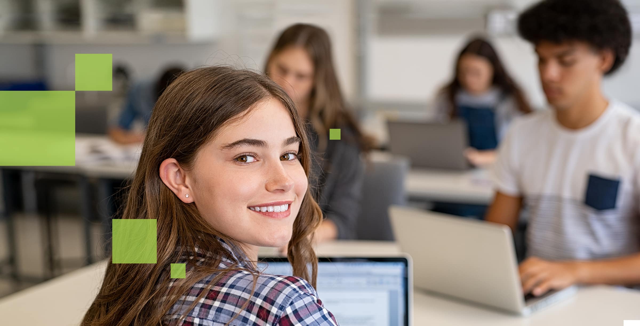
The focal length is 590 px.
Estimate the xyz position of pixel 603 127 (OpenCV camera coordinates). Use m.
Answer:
(0.79, -0.10, 1.66)

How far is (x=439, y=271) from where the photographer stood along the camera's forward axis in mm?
1366

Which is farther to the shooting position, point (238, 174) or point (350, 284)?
point (350, 284)

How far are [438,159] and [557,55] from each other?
1379 mm

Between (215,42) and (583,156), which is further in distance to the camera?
(215,42)

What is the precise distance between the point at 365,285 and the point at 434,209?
76.0 inches

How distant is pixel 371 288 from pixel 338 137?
0.44 metres

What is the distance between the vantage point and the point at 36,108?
86 centimetres

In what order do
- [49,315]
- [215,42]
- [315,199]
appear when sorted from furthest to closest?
[215,42]
[49,315]
[315,199]

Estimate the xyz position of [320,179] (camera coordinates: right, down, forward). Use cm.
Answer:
(0, 4, 140)

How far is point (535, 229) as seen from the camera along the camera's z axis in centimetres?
178

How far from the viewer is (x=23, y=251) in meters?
3.87

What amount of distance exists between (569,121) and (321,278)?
982 millimetres

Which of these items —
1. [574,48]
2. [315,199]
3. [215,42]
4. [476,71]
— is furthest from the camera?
[215,42]

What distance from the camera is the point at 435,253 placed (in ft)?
4.38

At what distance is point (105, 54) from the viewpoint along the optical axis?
63 centimetres

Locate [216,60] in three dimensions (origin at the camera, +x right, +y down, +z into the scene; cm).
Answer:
(-16, -15, 89)

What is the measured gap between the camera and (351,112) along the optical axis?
2.10 meters

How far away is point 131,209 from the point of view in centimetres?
79

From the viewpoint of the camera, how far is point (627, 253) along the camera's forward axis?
1657mm

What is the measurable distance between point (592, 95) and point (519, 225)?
1.17m

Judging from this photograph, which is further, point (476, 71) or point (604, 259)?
point (476, 71)

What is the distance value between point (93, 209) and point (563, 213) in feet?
9.45
